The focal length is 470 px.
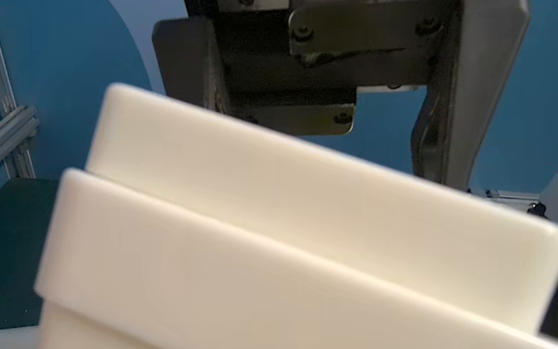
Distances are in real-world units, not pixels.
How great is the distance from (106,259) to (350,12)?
12.9 centimetres

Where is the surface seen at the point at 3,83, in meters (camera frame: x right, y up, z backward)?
(-0.422, 0.128, -0.712)

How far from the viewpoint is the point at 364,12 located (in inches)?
6.41

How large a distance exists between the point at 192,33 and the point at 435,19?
76 millimetres

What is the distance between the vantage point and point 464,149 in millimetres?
148

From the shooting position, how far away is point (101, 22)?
2.275 feet

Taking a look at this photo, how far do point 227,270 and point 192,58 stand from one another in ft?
0.373

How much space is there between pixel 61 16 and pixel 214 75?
627 millimetres

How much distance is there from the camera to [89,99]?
0.735 m

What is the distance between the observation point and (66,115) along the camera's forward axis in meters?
0.744

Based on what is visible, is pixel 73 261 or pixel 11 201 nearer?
pixel 73 261

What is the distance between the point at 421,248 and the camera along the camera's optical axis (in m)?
0.056

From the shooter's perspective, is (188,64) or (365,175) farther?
(188,64)

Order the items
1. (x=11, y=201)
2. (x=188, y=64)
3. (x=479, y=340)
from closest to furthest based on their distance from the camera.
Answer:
(x=479, y=340) → (x=188, y=64) → (x=11, y=201)

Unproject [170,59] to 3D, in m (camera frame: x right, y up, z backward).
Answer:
(-0.036, 0.033, -0.157)

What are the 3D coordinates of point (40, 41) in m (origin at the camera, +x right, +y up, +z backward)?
(-0.352, 0.177, -0.703)

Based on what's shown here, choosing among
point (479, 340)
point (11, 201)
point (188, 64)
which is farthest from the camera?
point (11, 201)

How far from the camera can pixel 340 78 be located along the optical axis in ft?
0.615

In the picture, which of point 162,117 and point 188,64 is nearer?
point 162,117

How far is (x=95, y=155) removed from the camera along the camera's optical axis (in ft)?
0.195

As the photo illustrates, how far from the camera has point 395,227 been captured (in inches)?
2.21

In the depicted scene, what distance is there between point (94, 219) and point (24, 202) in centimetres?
72.5
